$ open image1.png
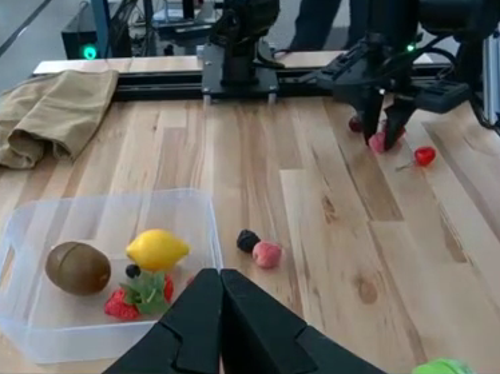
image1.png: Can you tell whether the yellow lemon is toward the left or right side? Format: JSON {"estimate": "left"}
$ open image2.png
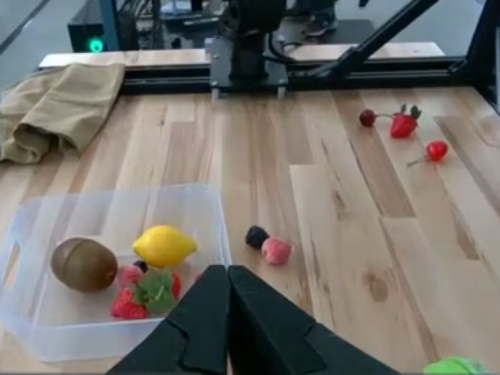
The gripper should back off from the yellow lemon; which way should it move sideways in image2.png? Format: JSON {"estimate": "right"}
